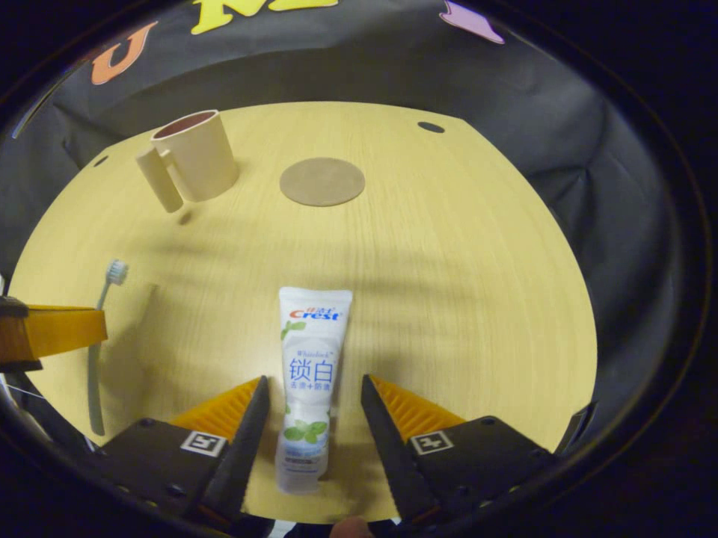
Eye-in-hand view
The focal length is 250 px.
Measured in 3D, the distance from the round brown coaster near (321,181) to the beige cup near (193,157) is 0.13 meters.
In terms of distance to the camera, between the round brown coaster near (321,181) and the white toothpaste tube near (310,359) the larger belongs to the round brown coaster.
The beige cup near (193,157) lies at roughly 0.16 meters from the camera.
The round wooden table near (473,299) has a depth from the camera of 0.18 meters.
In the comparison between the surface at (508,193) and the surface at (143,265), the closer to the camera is the surface at (143,265).
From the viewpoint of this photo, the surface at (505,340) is 0.17 meters away.
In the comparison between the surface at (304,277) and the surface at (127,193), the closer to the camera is the surface at (304,277).
